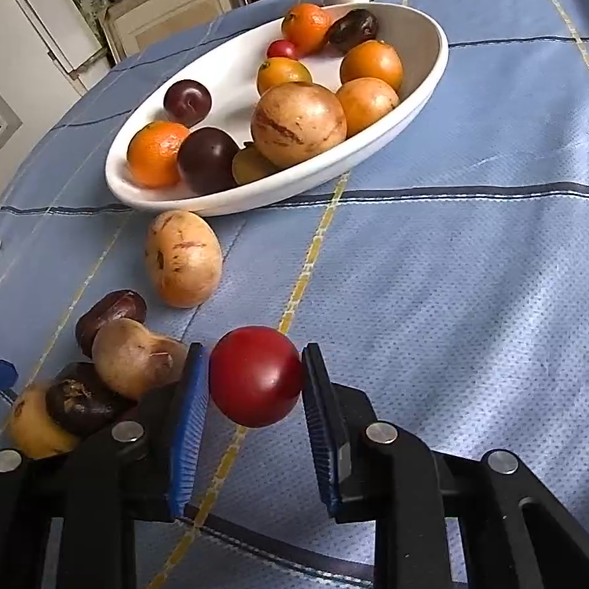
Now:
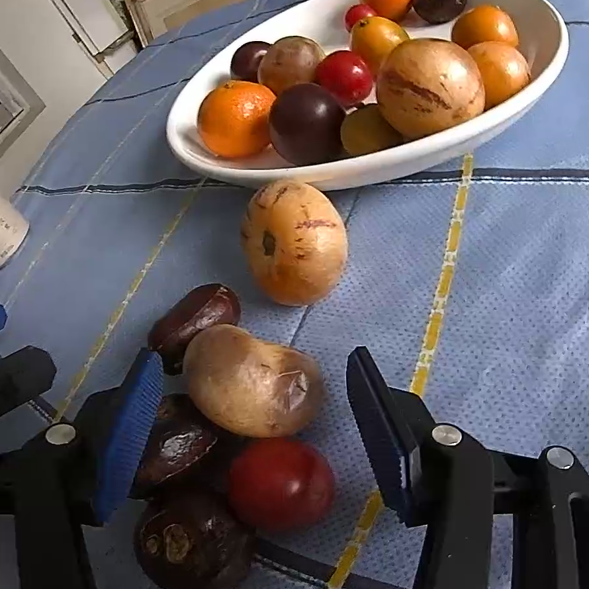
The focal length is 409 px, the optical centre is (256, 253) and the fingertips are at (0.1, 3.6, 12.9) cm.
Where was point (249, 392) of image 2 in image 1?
[128, 364]
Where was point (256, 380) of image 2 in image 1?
[133, 356]
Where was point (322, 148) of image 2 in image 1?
[219, 179]
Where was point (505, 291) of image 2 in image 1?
[346, 296]
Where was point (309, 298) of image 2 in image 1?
[192, 302]
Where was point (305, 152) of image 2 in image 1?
[205, 183]
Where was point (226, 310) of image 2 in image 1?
[130, 309]
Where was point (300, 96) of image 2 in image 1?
[200, 138]
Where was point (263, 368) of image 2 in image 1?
[139, 348]
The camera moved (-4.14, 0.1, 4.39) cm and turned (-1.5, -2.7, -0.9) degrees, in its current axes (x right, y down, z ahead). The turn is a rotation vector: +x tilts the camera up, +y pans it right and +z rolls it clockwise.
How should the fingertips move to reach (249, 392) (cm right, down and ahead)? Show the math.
Match in image 1: (128, 364)
Lens distortion: too large to triangulate
Depth by eye: about 11.1 cm
Right of the camera = (x - centre x) * depth / focal length = (249 - 256) * 11.1 / 409 = -0.2 cm
Down from the camera = (y - centre y) * depth / focal length = (392 - 253) * 11.1 / 409 = 3.8 cm
From the fingertips = (right, down, depth) - fingertips = (-0.2, 3.8, 11.1) - (0.1, 3.6, 12.9) = (-0.3, 0.2, -1.8) cm
Would the fingertips close on that exact spot? yes
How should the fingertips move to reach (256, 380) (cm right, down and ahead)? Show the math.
Match in image 1: (133, 356)
Lens distortion: too large to triangulate
Depth by eye: about 11.1 cm
Right of the camera: about 0.0 cm
Down from the camera: about 3.6 cm
From the fingertips = (right, down, depth) - fingertips = (0.0, 3.6, 11.1) - (0.1, 3.6, 12.9) = (-0.1, 0.0, -1.8) cm
Would the fingertips close on that exact spot? yes
